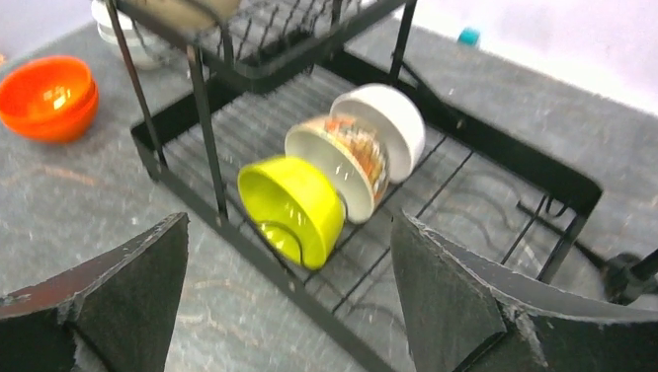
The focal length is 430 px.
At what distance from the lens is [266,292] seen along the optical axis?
0.414m

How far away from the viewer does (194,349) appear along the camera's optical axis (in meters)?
0.376

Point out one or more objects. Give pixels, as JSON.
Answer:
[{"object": "lime bowl", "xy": [292, 206]}]

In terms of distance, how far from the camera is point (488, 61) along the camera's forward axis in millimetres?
666

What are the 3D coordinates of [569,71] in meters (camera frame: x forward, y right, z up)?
(0.659, 0.356, 0.171)

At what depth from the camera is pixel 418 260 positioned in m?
0.119

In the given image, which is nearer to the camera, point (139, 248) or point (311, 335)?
point (139, 248)

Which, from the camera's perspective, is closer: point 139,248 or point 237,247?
point 139,248

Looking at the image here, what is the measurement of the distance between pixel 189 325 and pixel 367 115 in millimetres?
263

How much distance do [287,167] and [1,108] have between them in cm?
36.1

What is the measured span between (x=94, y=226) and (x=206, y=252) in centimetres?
13.0

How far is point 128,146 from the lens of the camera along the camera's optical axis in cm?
51.5

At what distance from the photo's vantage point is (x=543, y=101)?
0.617 meters

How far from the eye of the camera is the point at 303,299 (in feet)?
1.191

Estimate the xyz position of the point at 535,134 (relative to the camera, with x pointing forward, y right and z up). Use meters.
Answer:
(0.574, 0.266, 0.067)

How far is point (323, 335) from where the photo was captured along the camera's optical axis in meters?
0.394

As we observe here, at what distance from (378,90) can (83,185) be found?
0.353 metres

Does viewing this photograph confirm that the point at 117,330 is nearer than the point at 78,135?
Yes
